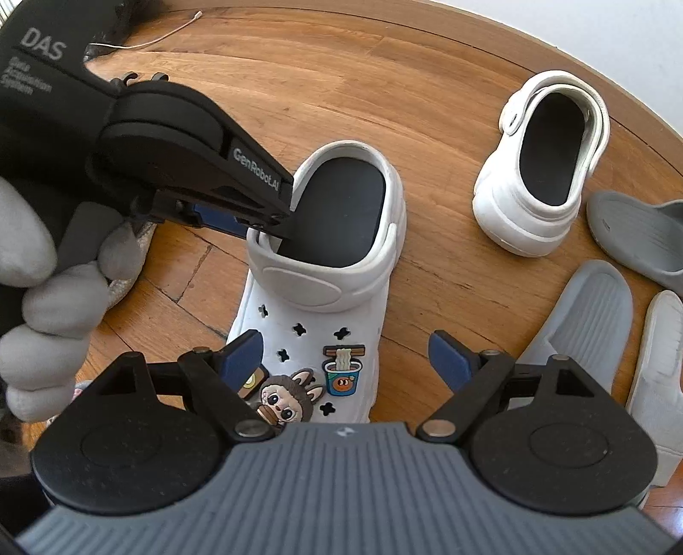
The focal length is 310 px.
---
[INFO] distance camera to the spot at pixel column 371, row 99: 28.8 cm.
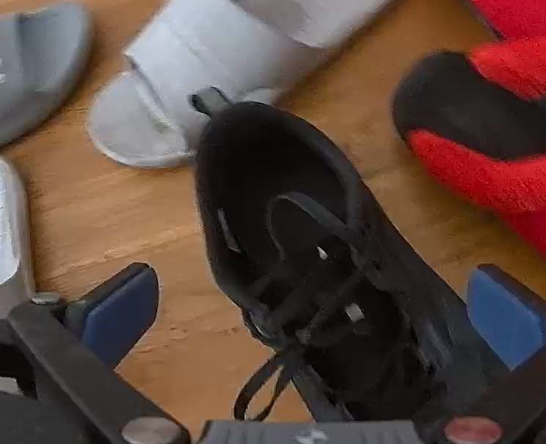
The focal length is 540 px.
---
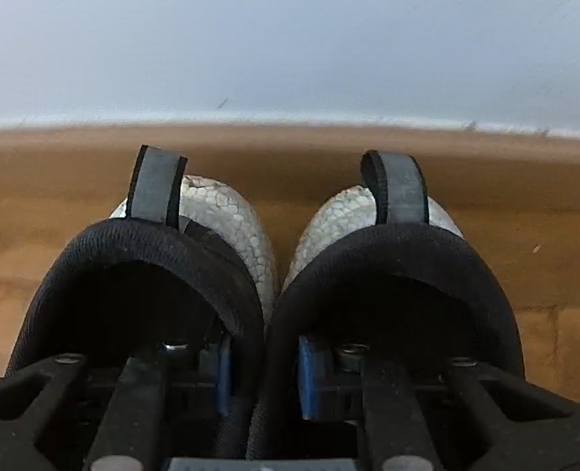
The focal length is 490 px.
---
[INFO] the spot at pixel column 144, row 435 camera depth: 6.5 cm.
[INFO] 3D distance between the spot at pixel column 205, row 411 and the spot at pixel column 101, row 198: 20.3 cm.
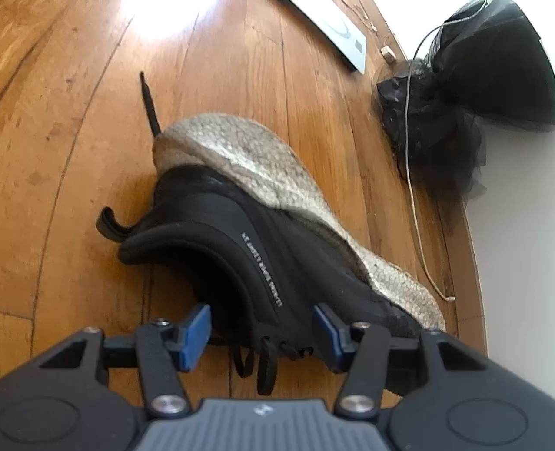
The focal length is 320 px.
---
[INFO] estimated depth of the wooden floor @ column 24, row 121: 15.1 cm.
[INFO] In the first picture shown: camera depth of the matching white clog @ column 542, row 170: 21.8 cm.
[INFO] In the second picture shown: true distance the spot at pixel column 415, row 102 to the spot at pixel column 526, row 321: 23.4 cm.
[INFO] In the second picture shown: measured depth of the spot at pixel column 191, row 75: 33.6 cm.
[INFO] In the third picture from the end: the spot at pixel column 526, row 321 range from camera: 9.8 cm.
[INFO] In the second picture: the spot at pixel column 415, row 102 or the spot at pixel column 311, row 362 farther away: The spot at pixel column 415, row 102.
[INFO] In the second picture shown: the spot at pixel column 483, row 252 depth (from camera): 30.9 cm.
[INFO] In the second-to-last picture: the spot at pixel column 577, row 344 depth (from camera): 23.0 cm.
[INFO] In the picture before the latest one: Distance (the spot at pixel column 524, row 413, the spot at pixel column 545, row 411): 0.4 cm.
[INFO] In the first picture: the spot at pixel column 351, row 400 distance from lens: 16.3 cm.
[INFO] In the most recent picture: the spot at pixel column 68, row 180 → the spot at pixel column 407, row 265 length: 40.8 cm.
